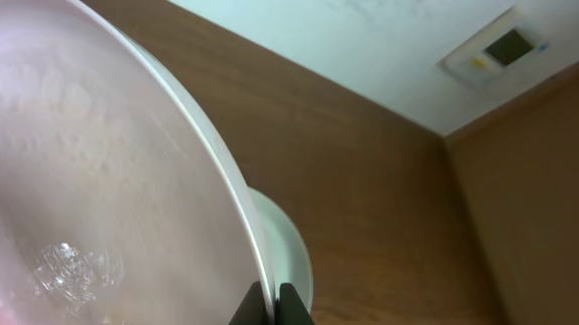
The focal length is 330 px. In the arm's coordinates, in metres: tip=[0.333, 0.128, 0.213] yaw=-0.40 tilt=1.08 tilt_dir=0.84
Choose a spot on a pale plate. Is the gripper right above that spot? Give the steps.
Pale plate: pixel (84, 201)
Where the gripper would land: (220, 315)
Gap right in the picture ≈ -0.055 m
Gap up in the picture ≈ 0.038 m
Picture right, in the arm's axes = (cos(yaw), sin(yaw)) = (cos(-0.40), sin(-0.40)) = (0.921, -0.389)
Picture up, in the arm's axes = (-sin(yaw), cos(yaw)) = (0.389, 0.921)
Move = gap right × picture right + gap up × picture up = -0.055 × (0.921, -0.389) + 0.038 × (0.389, 0.921) = (-0.036, 0.056) m
Goal = tip + move = (0.333, 0.128) + (-0.036, 0.056) = (0.297, 0.184) m
Length of the move = √((-0.036)² + 0.056²) = 0.067 m
Lined up (within 0.02 m)? 0.067 ≥ 0.02, so no
